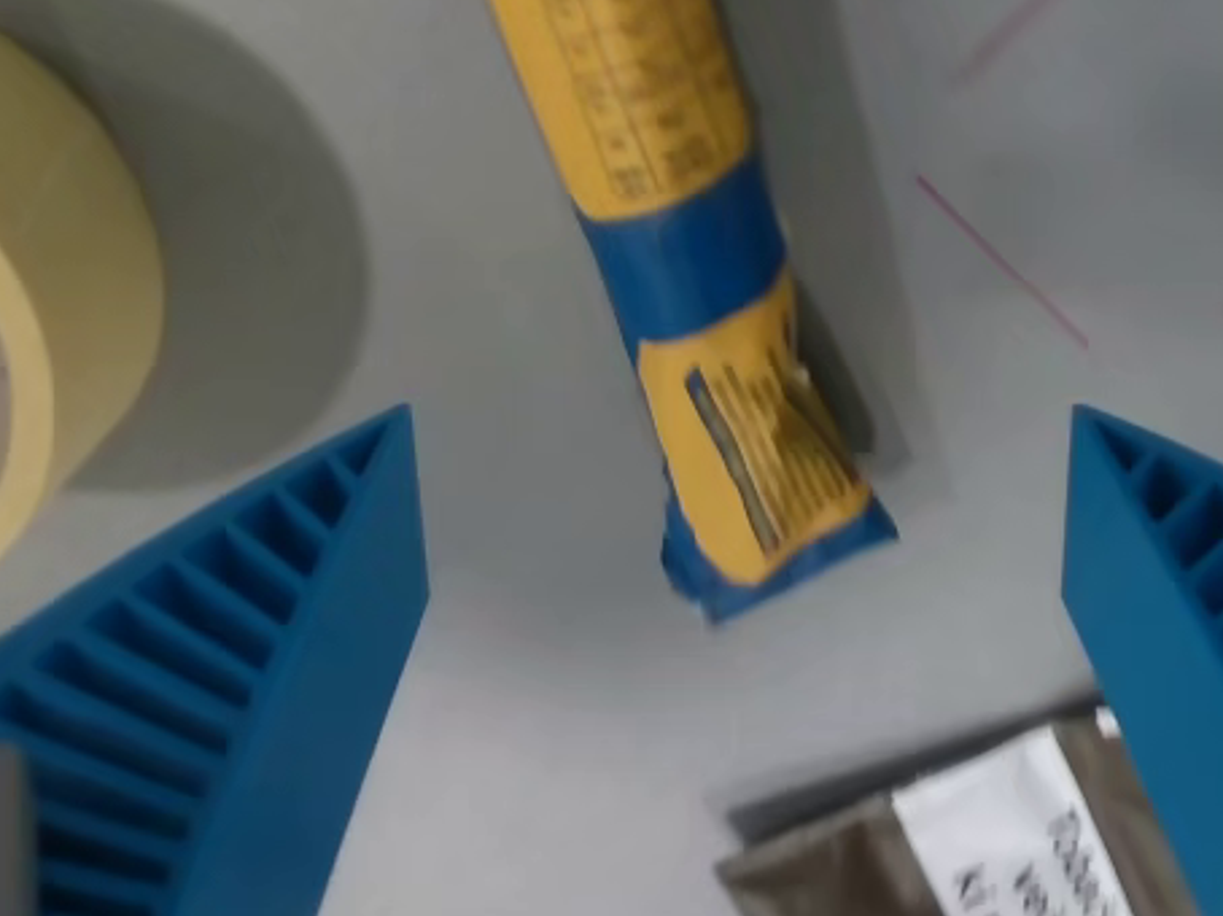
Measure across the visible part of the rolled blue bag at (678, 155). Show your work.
Real size ≈ 3.1 cm
Opposite edges: (567, 192), (754, 131)
Size in pixels = √((754 − 567)² + (192 − 131)²) = 197 px
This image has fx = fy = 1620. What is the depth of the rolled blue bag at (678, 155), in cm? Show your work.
Distance from the camera = focal length × real size / size in pixels = 1620 × 3.1 / 197 = 25.5 cm
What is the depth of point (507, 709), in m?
0.33
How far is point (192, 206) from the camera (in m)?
0.29
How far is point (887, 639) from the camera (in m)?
0.32
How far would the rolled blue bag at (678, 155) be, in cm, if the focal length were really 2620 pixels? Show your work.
Distance from the camera = focal length × real size / size in pixels = 2620 × 3.1 / 197 = 41.2 cm
